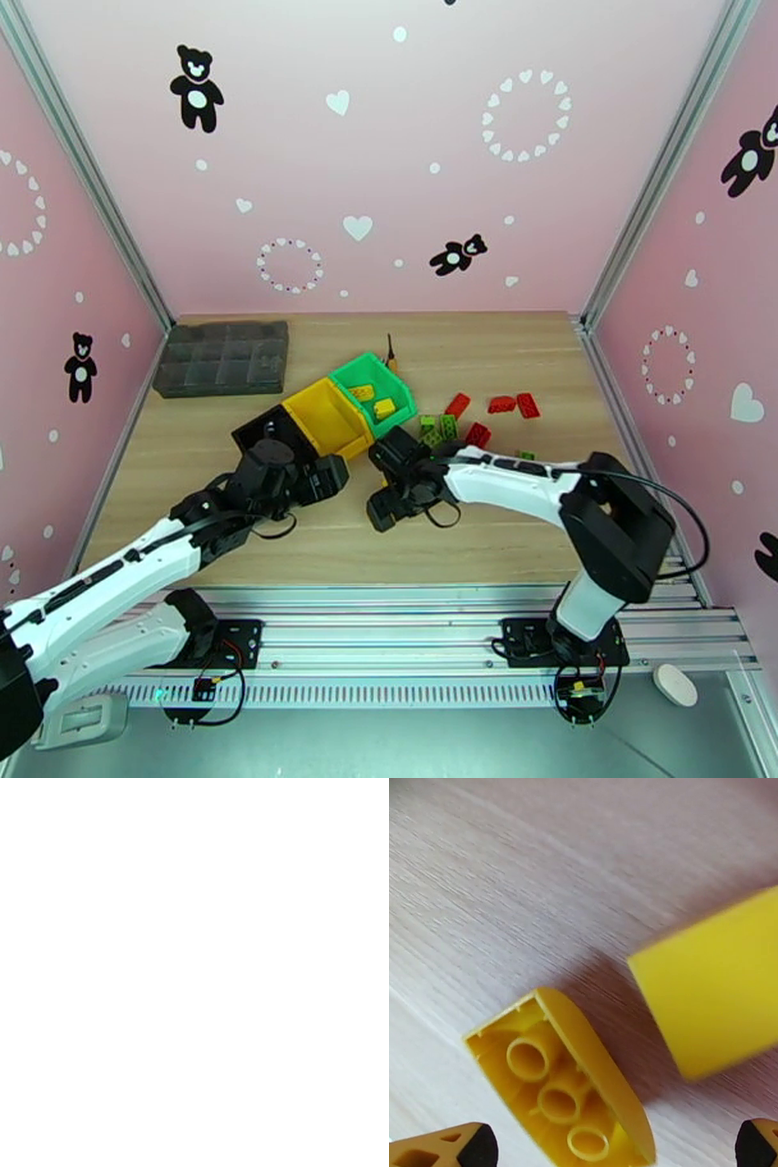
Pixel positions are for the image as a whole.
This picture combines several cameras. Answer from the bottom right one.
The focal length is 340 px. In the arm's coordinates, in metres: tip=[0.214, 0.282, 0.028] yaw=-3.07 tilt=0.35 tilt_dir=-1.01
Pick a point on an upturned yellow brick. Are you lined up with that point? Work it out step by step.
Upturned yellow brick: pixel (561, 1088)
Spot straight below the gripper: (620, 1137)
Gap right in the picture ≈ -0.016 m
Gap up in the picture ≈ 0.017 m
Picture right, in the arm's axes = (cos(yaw), sin(yaw)) = (cos(-3.07), sin(-3.07)) = (-0.997, -0.072)
Picture up, in the arm's axes = (-sin(yaw), cos(yaw)) = (0.072, -0.997)
Move = gap right · picture right + gap up · picture up = -0.016 · (-0.997, -0.072) + 0.017 · (0.072, -0.997) = (0.017, -0.016) m
New position = tip + move = (0.214, 0.282) + (0.017, -0.016) = (0.231, 0.266) m
Distance to move = √(0.017² + (-0.016)²) = 0.023 m
Lined up (within 0.02 m)? 0.023 ≥ 0.02, so no
